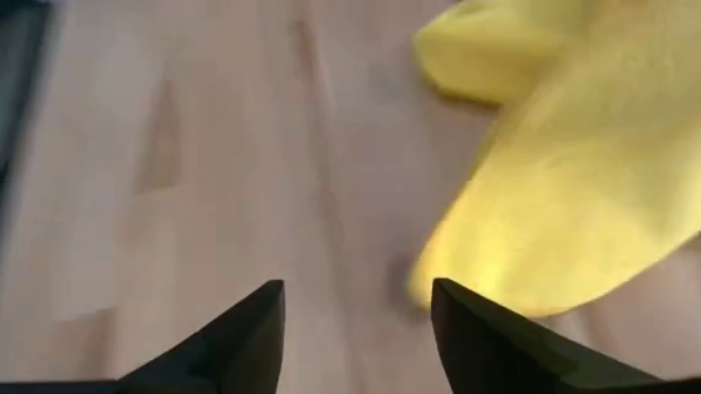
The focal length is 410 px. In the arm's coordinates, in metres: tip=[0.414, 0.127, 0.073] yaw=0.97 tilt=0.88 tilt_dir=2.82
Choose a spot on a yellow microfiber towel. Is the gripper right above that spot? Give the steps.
Yellow microfiber towel: pixel (588, 195)
Where the gripper would land: (404, 348)
Gap right in the image ≈ 0.077 m
Gap up in the image ≈ 0.048 m
Image right, in the arm's axes = (cos(yaw), sin(yaw)) = (cos(0.97), sin(0.97)) = (0.565, 0.825)
Image up, in the arm's axes = (-sin(yaw), cos(yaw)) = (-0.825, 0.565)
Move = gap right · image right + gap up · image up = 0.077 · (0.565, 0.825) + 0.048 · (-0.825, 0.565) = (0.004, 0.091) m
New position = tip + move = (0.414, 0.127) + (0.004, 0.091) = (0.418, 0.218) m
Distance to move = √(0.004² + 0.091²) = 0.091 m
Lined up (within 0.02 m)? 0.091 ≥ 0.02, so no
